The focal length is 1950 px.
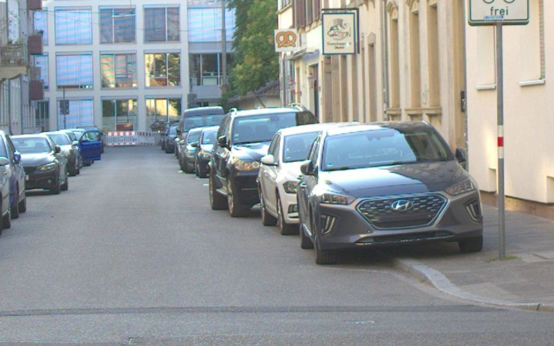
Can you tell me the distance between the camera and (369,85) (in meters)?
49.3

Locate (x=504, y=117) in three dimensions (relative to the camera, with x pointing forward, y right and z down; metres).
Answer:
(29.23, 3.38, -0.82)

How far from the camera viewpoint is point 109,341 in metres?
13.1

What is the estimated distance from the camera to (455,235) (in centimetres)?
2024

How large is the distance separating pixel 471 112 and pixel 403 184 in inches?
518

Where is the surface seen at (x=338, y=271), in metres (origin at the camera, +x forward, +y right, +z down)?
(20.10, 0.63, 1.00)

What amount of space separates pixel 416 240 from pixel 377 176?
812mm

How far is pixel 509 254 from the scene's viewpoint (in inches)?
806

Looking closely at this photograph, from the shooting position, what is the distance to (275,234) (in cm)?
2671

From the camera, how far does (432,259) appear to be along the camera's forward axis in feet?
67.4

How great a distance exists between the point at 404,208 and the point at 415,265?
1.96 feet

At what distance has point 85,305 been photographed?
52.9 feet

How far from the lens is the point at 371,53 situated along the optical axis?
160ft

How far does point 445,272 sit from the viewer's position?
18.9 m

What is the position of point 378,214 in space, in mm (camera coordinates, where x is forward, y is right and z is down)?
(20091, 1041, 422)

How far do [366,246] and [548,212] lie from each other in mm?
7209
